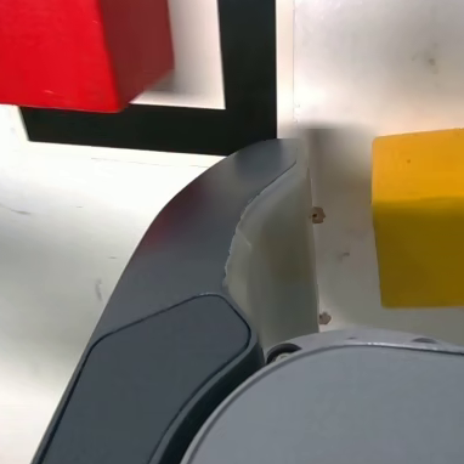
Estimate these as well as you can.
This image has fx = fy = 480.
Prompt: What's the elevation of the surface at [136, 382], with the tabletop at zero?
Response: 4.4 inches

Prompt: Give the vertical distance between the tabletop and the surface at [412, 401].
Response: 4.5 inches

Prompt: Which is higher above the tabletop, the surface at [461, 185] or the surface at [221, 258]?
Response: The surface at [221, 258]

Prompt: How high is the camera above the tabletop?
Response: 5.8 inches

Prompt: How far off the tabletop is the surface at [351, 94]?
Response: 0.0 inches

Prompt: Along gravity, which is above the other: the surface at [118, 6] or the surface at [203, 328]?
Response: The surface at [203, 328]

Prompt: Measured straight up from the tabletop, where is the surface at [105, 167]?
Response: 0.0 inches

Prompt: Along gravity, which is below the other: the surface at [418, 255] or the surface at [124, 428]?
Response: The surface at [418, 255]

